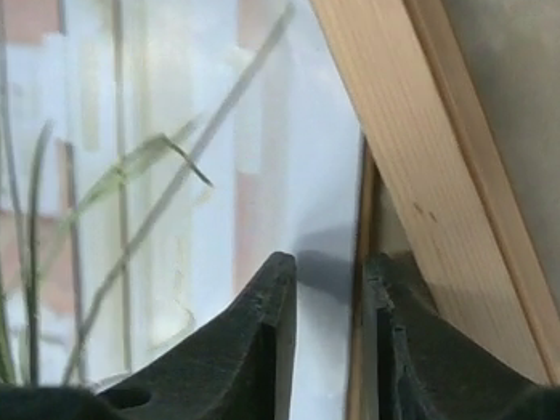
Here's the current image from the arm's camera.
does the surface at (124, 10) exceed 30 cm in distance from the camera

no

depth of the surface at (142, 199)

about 16.4 cm

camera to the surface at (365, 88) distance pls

about 12.4 cm

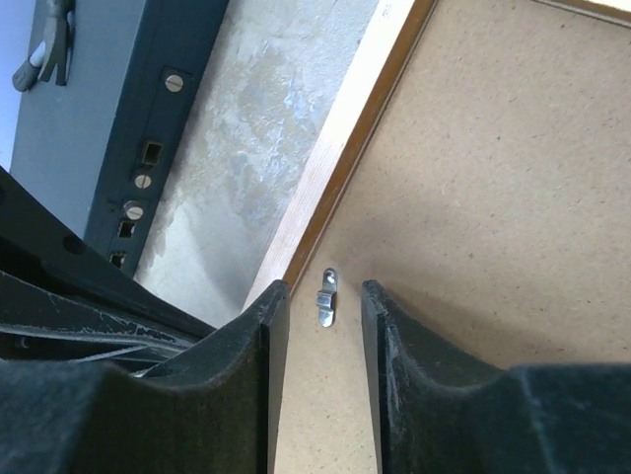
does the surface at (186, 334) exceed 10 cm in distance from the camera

yes

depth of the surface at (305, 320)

about 17.8 cm

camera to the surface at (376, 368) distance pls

about 11.0 cm

